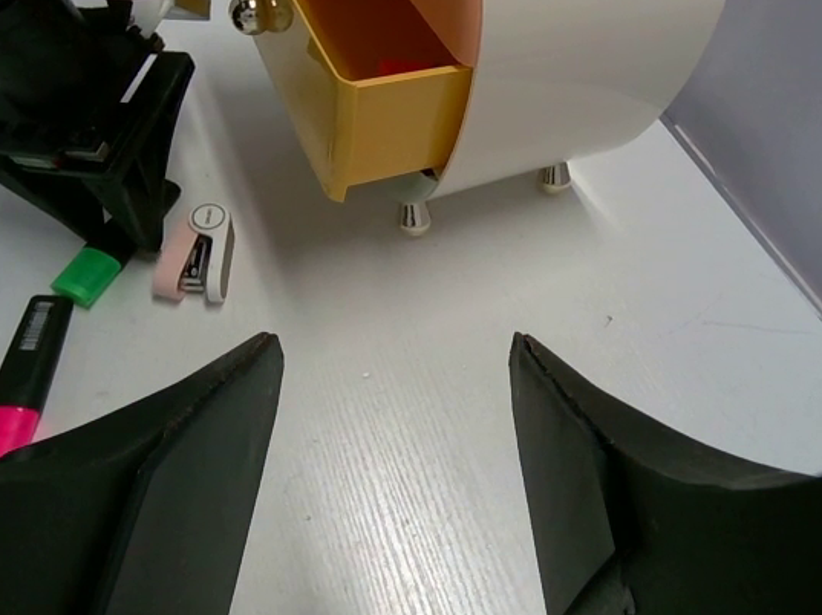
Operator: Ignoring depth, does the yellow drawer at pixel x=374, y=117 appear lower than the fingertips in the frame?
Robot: no
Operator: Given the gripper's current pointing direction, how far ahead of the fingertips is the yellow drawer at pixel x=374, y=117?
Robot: approximately 155 millimeters
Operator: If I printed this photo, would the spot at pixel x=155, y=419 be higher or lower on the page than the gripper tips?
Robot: lower
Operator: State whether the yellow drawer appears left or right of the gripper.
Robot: left
